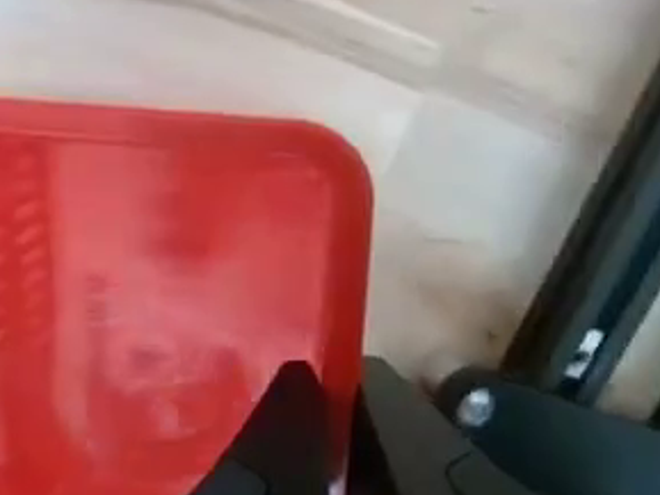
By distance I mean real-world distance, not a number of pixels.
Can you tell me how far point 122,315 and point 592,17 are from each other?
14.2 centimetres

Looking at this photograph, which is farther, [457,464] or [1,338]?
[1,338]

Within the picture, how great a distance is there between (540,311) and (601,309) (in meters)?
0.016

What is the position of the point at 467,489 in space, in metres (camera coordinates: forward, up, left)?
(0.068, -0.022, -0.012)

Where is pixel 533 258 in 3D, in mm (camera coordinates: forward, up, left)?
(217, -3, -56)

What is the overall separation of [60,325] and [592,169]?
0.485ft

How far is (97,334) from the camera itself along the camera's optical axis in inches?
7.09

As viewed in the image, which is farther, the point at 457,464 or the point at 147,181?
the point at 147,181

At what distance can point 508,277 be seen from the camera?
0.217 m

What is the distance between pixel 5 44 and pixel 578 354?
171mm

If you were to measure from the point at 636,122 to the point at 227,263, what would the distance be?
11.6 cm

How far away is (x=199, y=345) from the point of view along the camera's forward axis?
7.17 inches

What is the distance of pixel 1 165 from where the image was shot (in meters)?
0.158

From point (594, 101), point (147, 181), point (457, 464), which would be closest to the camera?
point (457, 464)

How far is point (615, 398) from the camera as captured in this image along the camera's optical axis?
221 millimetres

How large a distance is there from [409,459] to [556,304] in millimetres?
151

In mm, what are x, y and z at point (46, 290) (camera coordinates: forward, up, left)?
(174, -11, 70)

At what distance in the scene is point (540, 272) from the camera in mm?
218

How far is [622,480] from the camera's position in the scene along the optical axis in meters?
0.207

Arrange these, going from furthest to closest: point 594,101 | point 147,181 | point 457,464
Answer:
1. point 594,101
2. point 147,181
3. point 457,464

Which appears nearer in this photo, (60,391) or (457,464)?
(457,464)

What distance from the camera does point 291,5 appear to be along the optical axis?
7.28 inches

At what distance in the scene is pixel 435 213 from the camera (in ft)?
0.679
